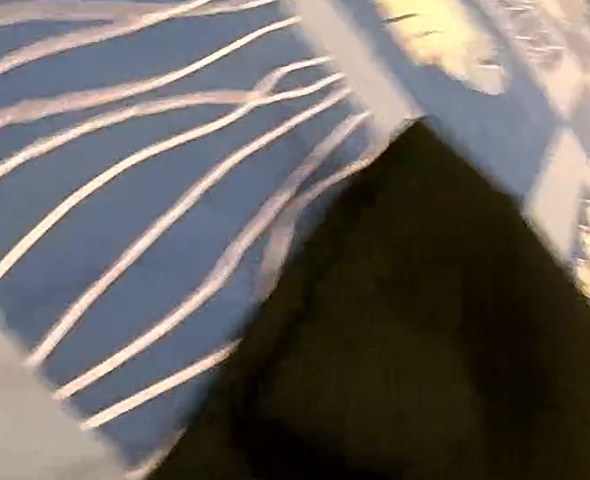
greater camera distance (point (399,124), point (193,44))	point (399,124)
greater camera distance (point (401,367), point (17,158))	point (401,367)
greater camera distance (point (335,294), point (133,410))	point (335,294)
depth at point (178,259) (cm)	13.0
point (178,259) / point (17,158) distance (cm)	4.5
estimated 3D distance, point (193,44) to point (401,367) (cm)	11.7
